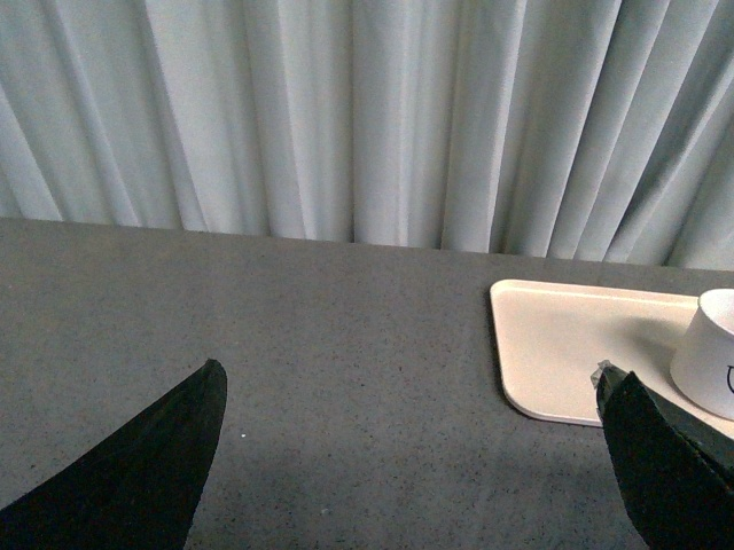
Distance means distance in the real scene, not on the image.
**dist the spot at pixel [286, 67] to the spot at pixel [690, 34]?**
43.5 centimeters

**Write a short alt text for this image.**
White cup on a pale tray on a dark table, with a grey curtain behind.

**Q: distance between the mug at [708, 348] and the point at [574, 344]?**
12.7 centimeters

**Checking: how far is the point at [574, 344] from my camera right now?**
48.5 centimeters

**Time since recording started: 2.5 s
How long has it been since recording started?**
2.5 seconds

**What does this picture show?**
It shows a dark tabletop with a pale tray and a white cup on the right, seen between two black gripper fingers.

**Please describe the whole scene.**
A dark grey table stands in front of a light grey curtain, and most of its surface is empty. On the right is a pale pinkish-beige tray with a white cup on it, partly cut off by the edge of the photo. Two black gripper fingers reach in from the lower left and lower right.

